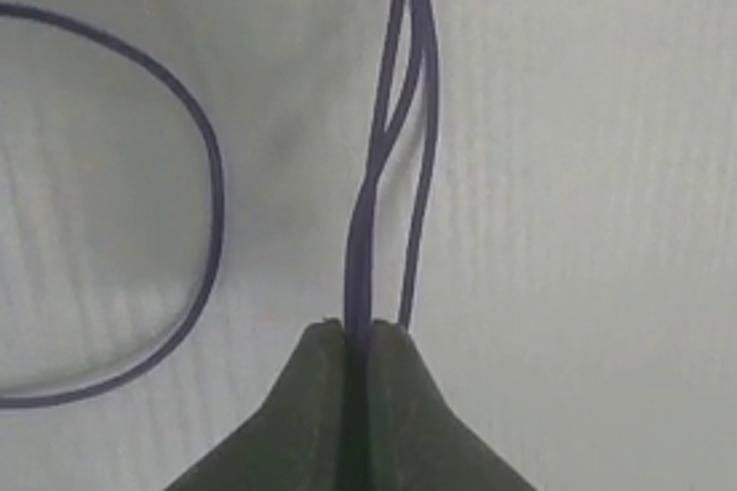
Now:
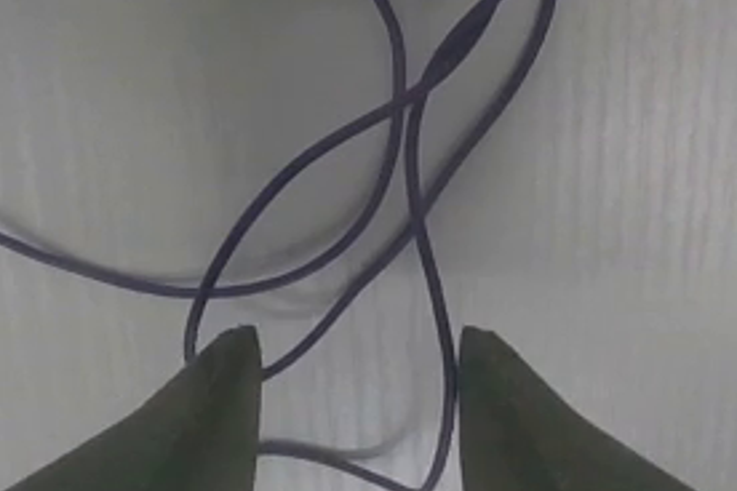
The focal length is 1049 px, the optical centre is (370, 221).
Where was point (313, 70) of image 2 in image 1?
[128, 179]
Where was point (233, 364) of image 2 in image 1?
on the gripper
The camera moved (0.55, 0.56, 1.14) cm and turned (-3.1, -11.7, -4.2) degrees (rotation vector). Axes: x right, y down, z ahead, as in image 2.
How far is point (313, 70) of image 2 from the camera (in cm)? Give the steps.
Match in image 1: (128, 179)
Lens distortion: small
Corrected for the turn = (128, 179) rotated by (3.1, 11.7, 4.2) degrees = (351, 114)
Shift in y = 114 − 70 = 44 px
Pixels from centre = 114 − 221 = -107 px
Depth = (focal length × move down − pixels from centre × move ahead) / shift = (1049 × 0.56 − (-107) × 1.14) / 44 = (587.44 − (-121.98)) / 44 = 709.42 / 44 = 16.1 cm
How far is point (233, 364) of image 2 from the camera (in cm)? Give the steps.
Match in image 1: it moves with the camera, so can't triangulate
Estimated depth ≈ 12.6 cm
